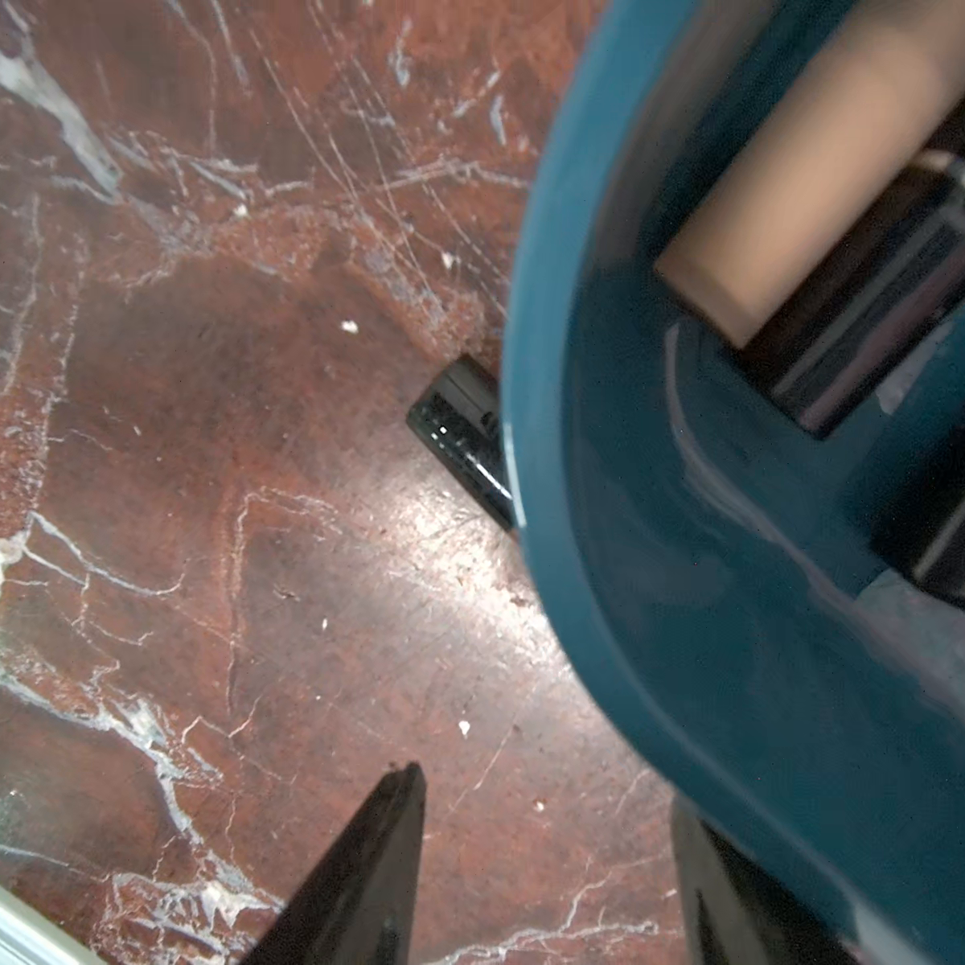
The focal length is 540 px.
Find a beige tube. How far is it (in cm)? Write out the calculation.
Pixel: (908, 55)
Endpoints: (789, 89), (893, 177)
Size in the image = sqrt((893 - 789)^2 + (177 - 89)^2) = 136 px
Actual size: about 2.0 cm
Distance from the camera = focal length * actual size / size in the image = 540 * 2.0 / 136 = 7.9 cm
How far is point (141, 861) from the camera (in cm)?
17.9
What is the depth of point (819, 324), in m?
0.09
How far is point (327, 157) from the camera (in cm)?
10.8
